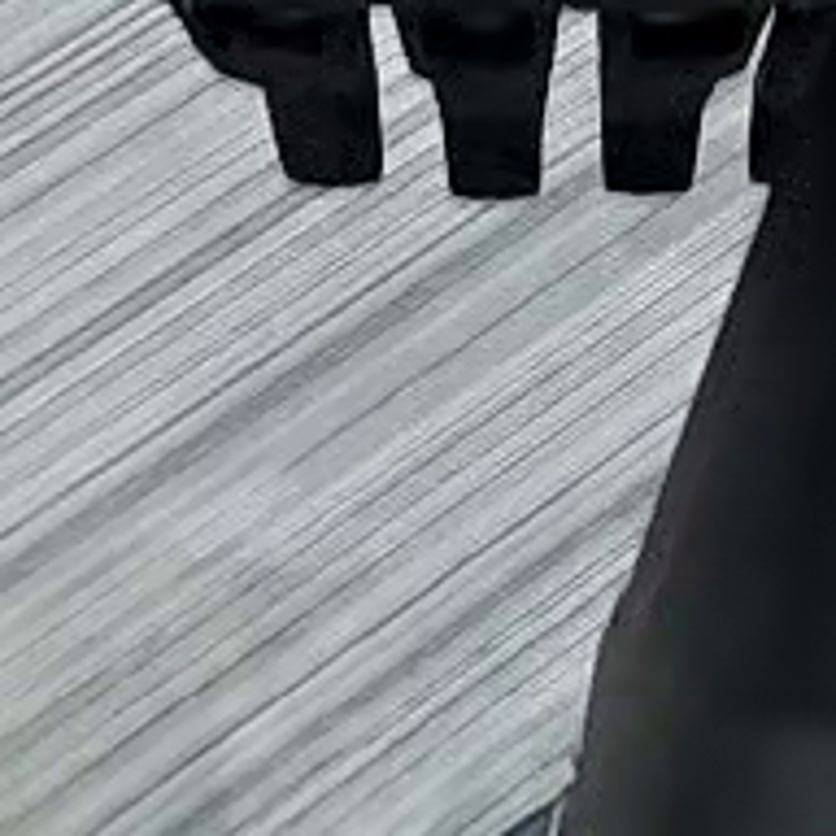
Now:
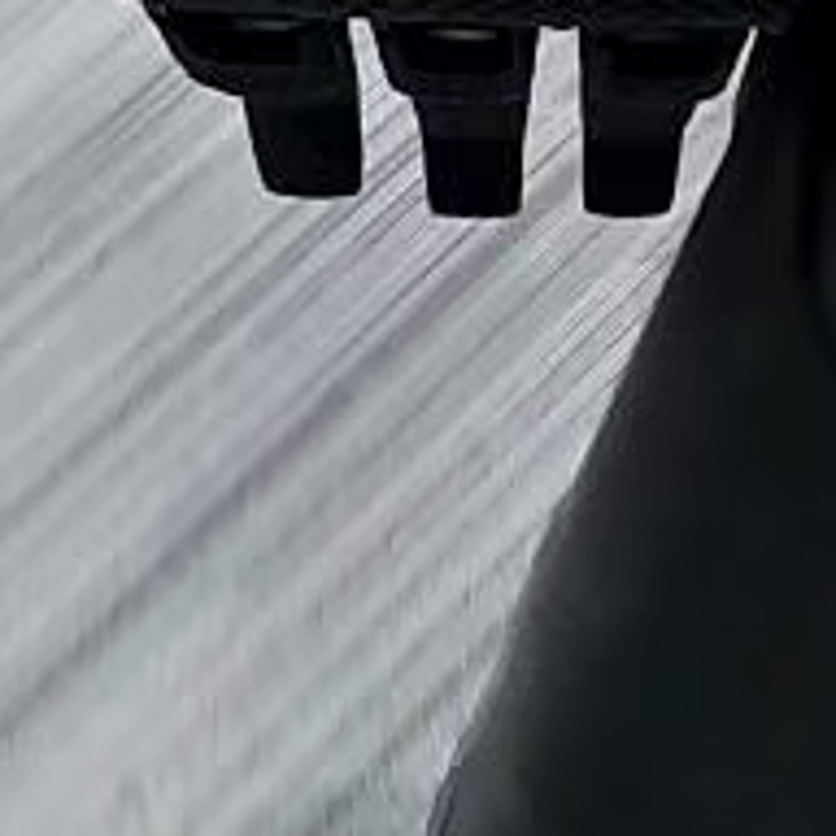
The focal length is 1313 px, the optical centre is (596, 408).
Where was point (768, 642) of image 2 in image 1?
on the gripper
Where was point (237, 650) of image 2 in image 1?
[277, 517]
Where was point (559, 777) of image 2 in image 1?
on the gripper
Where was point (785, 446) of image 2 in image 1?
on the gripper
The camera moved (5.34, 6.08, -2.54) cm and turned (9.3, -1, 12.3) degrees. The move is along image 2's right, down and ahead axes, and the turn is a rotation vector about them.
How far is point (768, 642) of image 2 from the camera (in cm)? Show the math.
Match in image 1: it moves with the camera, so can't triangulate
Depth ≈ 8.1 cm
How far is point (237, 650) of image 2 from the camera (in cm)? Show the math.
Match in image 1: (277, 517)
Lens distortion: small
Without the rotation = (277, 517) rotated by (-9.3, 1, -12.3) degrees = (346, 800)
Parallax in y = 800 - 650 = 150 px
Pixels from centre = 800 - 408 = 392 px
Depth = (focal length · move down - pixels from centre · move ahead) / parallax = (1313 · 6.08 - 392 · (-2.54)) / 150 = (7983.04 - (-995.68)) / 150 = 8978.72 / 150 = 59.9 cm
